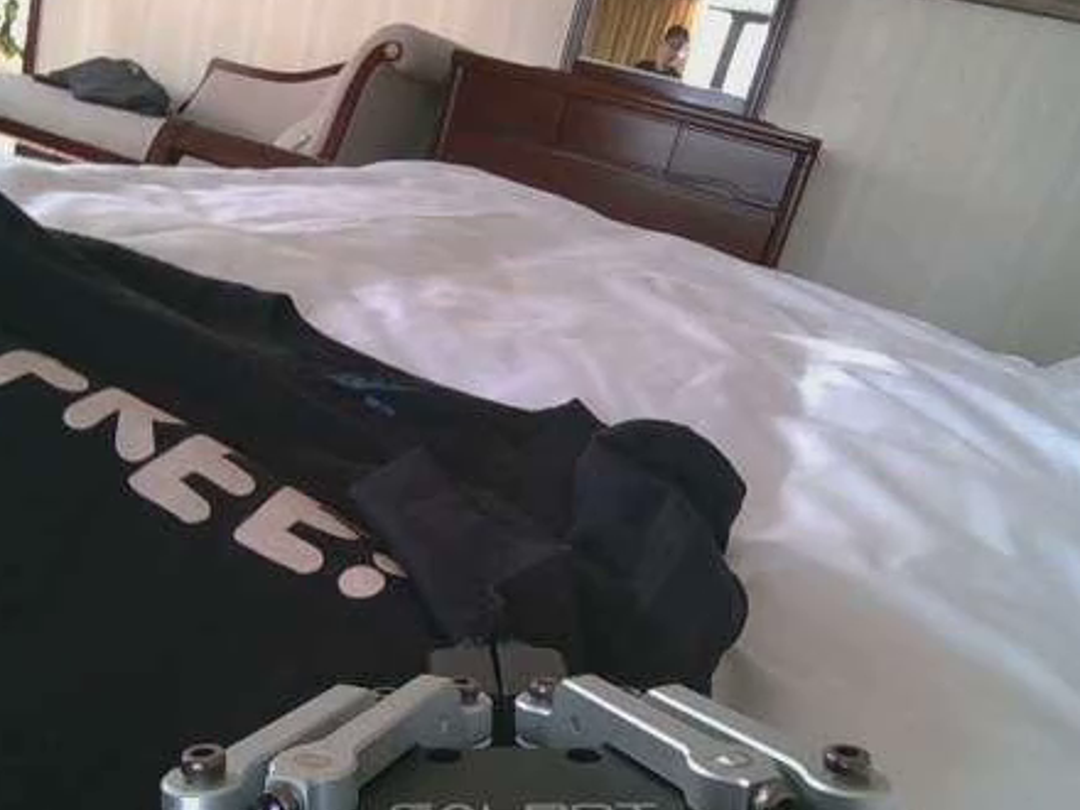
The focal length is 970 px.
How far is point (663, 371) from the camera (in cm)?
60.9
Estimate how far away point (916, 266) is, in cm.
314.6
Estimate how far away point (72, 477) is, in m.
0.30
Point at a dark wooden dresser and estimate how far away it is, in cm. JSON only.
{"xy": [663, 165], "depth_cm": 291.2}
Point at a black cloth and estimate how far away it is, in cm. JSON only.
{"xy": [119, 82], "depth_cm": 350.1}
